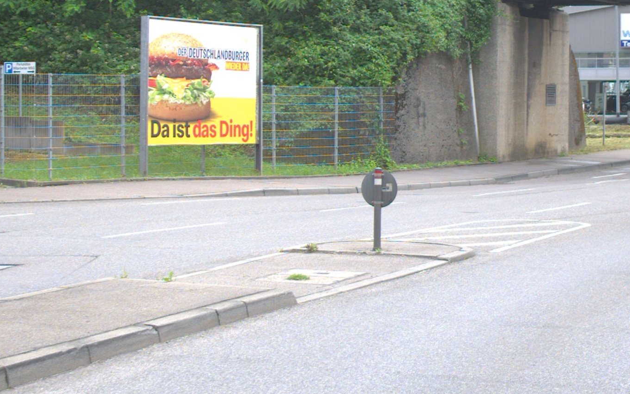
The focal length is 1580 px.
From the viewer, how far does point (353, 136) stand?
38922mm

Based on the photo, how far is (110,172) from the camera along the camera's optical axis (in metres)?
31.7

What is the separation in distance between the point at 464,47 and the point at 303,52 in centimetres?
460

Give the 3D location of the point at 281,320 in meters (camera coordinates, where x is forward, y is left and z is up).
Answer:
(12.24, 0.25, -0.95)

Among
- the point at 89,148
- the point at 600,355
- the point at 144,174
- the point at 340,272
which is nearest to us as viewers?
the point at 600,355

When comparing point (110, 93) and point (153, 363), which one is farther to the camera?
point (110, 93)

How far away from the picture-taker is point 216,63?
110ft

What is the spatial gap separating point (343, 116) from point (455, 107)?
4.10 metres

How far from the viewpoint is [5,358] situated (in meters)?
9.28

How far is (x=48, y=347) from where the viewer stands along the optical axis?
9.74 meters

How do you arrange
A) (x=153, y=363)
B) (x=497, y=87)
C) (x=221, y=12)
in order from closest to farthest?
1. (x=153, y=363)
2. (x=221, y=12)
3. (x=497, y=87)

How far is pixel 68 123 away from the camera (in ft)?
123

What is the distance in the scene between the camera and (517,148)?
4397 centimetres

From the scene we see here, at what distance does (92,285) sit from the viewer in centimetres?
1467

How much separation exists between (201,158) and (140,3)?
538 centimetres

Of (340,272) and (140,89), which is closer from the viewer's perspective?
(340,272)

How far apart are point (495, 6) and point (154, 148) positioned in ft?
46.9

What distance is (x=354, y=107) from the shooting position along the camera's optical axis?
39.1m

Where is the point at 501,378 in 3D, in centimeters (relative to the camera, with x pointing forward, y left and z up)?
(1009, -119, -115)

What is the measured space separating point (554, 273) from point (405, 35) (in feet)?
79.6

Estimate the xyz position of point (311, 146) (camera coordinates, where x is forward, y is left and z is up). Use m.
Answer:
(38.63, 0.08, 1.22)

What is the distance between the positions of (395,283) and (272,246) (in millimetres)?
3915

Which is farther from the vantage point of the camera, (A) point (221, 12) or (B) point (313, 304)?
(A) point (221, 12)
